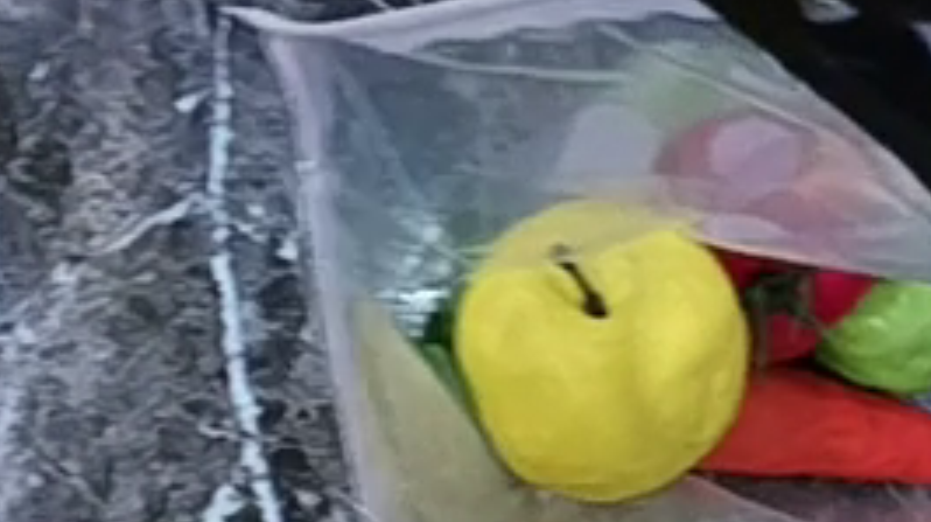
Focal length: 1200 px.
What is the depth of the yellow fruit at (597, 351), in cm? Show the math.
Actual size: about 7.1 cm
Edge pixels: (476, 412), (729, 285)
Apparent size = sqrt((729 - 476)^2 + (412 - 285)^2) = 283 px
Depth = focal length * actual size / apparent size = 1200 * 7.1 / 283 = 30.1 cm
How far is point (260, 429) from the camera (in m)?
0.379
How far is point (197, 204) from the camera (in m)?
0.411
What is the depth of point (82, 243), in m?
0.392
